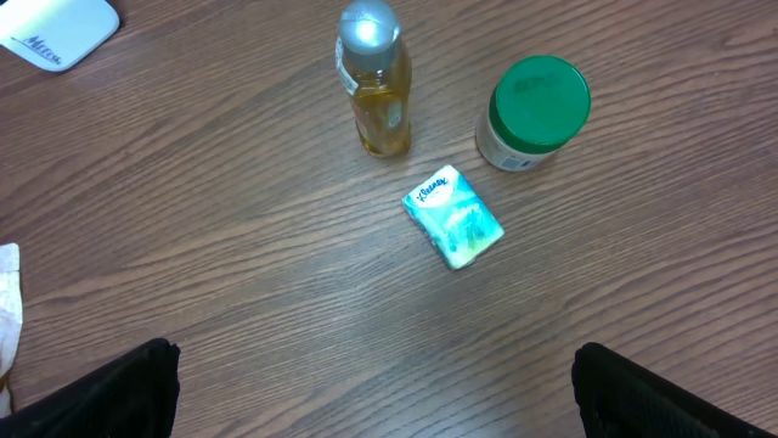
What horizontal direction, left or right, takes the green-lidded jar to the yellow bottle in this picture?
Left
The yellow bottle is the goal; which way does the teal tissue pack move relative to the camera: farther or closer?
Closer
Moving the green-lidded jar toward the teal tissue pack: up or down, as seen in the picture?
Down
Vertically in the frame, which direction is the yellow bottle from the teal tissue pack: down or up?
Up
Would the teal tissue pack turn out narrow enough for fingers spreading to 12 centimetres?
Yes
